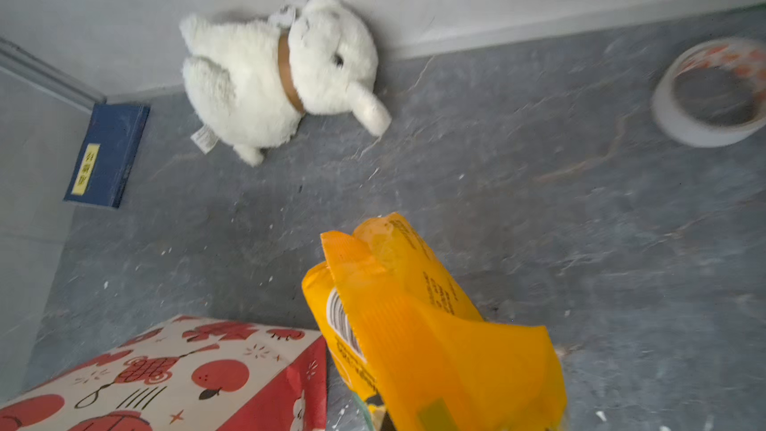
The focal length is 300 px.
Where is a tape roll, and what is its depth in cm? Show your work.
Position in the image: (747, 58)
Opposite edges: (692, 47), (750, 135)
Size in pixels = √((750 - 692)² + (135 - 47)²) = 105 px
Actual size ≈ 9.3 cm
Depth = focal length · actual size / size in pixels = 300 · 9.3 / 105 = 26.6 cm
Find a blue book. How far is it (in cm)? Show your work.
Position in the image: (108, 151)
Opposite edges: (91, 204), (123, 104)
Size in pixels = √((123 - 91)² + (204 - 104)²) = 105 px
Actual size ≈ 18.5 cm
Depth = focal length · actual size / size in pixels = 300 · 18.5 / 105 = 52.9 cm
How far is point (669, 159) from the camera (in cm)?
29.3
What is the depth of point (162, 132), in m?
0.536
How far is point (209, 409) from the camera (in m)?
0.213
